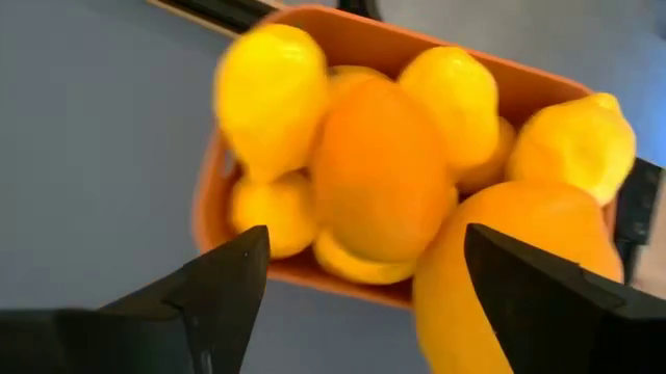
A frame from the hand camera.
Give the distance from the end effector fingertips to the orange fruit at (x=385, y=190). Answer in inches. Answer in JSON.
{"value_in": 1.3}
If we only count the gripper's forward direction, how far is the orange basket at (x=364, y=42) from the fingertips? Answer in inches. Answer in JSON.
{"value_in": 4.1}
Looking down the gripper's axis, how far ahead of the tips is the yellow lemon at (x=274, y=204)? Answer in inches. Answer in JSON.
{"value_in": 2.3}
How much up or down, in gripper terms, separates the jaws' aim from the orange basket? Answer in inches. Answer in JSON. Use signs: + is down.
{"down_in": -2.6}
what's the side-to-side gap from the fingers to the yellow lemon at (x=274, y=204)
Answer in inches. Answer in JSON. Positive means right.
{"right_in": -1.6}
